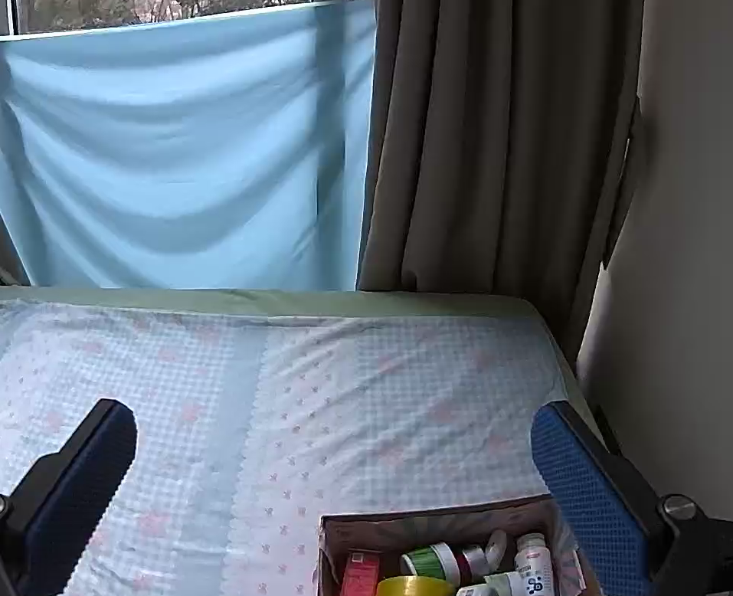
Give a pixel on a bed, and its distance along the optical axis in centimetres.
(x=214, y=438), 69.8 cm

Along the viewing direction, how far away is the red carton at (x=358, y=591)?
47.4 cm

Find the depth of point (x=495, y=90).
78.0 cm

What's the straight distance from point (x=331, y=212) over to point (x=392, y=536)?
73.9 cm

